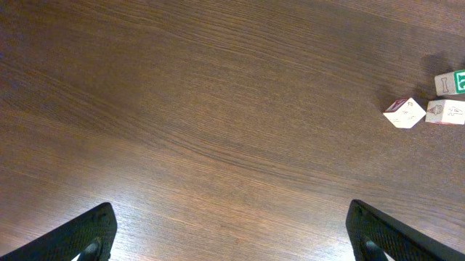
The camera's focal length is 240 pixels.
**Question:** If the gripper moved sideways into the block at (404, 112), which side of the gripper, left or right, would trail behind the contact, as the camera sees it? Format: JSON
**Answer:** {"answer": "left"}

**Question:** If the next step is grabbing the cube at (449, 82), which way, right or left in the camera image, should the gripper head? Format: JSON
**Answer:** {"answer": "right"}

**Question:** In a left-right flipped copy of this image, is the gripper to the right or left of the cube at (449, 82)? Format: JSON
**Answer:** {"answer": "right"}

